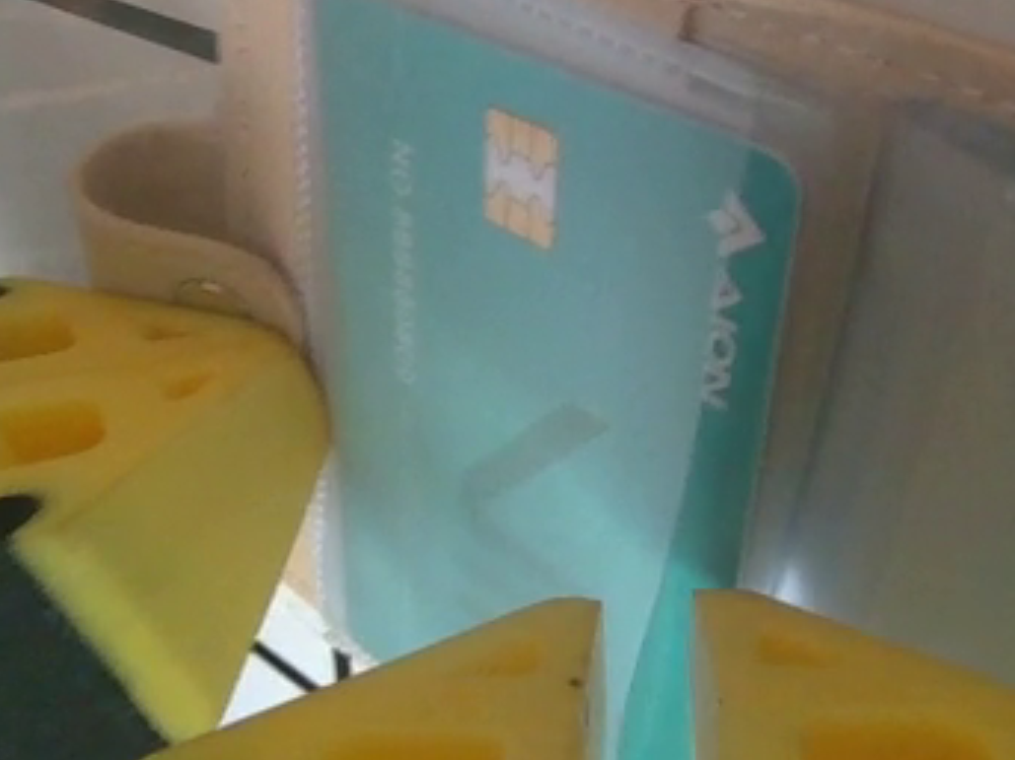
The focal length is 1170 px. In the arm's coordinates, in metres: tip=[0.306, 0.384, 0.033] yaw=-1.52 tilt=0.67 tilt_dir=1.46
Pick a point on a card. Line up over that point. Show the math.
Card: pixel (551, 359)
Where the gripper would land: (723, 584)
Gap right in the picture ≈ -0.019 m
Gap up in the picture ≈ 0.016 m
Picture right, in the arm's axes = (cos(yaw), sin(yaw)) = (cos(-1.52), sin(-1.52)) = (0.051, -0.999)
Picture up, in the arm's axes = (-sin(yaw), cos(yaw)) = (0.999, 0.051)
Move = gap right × picture right + gap up × picture up = -0.019 × (0.051, -0.999) + 0.016 × (0.999, 0.051) = (0.015, 0.020) m
New position = tip + move = (0.306, 0.384) + (0.015, 0.020) = (0.321, 0.404) m
Distance to move = √(0.015² + 0.020²) = 0.025 m
Lined up before the move (within 0.02 m)? 0.025 ≥ 0.02, so no
